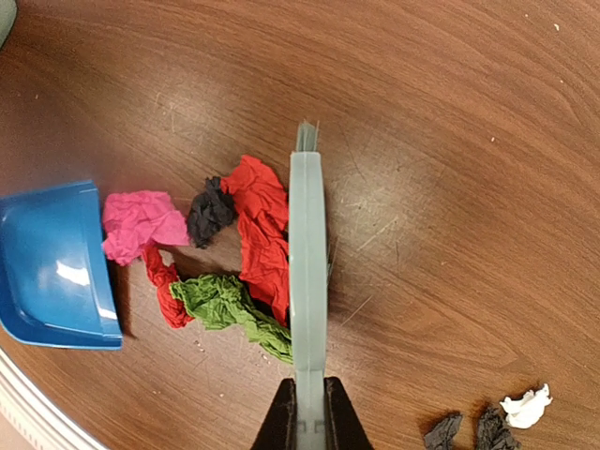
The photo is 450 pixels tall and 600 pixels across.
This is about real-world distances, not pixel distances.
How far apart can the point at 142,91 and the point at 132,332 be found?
185mm

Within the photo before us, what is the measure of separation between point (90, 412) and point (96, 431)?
25mm

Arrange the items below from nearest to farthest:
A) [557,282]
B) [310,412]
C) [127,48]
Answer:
1. [310,412]
2. [557,282]
3. [127,48]

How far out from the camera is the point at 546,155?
0.18 m

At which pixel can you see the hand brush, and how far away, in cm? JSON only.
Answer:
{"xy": [307, 262], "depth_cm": 8.3}

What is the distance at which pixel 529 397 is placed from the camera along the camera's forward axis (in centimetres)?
17.8

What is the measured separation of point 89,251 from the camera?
191 mm

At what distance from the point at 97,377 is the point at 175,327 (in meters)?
0.12

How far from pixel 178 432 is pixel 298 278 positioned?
0.23 metres

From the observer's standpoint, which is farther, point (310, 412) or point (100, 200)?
point (100, 200)

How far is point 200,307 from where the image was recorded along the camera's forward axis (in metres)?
0.19

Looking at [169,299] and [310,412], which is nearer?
[310,412]

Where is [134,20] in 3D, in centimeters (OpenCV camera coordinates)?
(-14.4, -17.2, 20.4)

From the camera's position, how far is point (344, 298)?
0.643 ft

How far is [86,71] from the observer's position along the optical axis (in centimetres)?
21.0

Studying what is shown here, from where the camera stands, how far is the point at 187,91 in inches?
7.92

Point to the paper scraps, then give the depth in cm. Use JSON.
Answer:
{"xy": [258, 233], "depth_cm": 19.4}

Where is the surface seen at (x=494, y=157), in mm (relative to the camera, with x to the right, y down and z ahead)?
(127, -43, 183)

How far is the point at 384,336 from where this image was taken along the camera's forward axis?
194 mm
